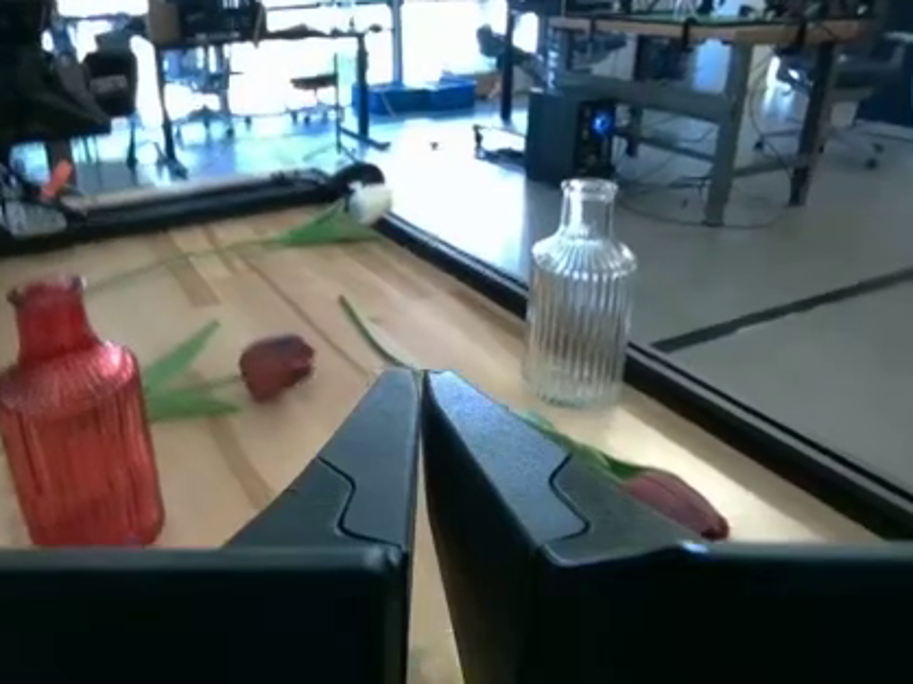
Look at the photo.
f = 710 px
### If the two objects were slid sideways until they lined up along the camera's line of sight, which would block the other from view, the leaf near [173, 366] or the red vase?
a) the leaf
b) the red vase
b

### A robot ignoring depth compares the image sizes of the leaf and the red vase. Would it overestimate or underestimate the true size of the leaf relative to the red vase?
a) overestimate
b) underestimate
b

### Which way should the camera pan to bring the red vase to the middle of the frame: left or right?
a) left
b) right
a

### Which of the gripper's sides, left or right, faces the red vase from the wrist camera's view?
a) right
b) left
b

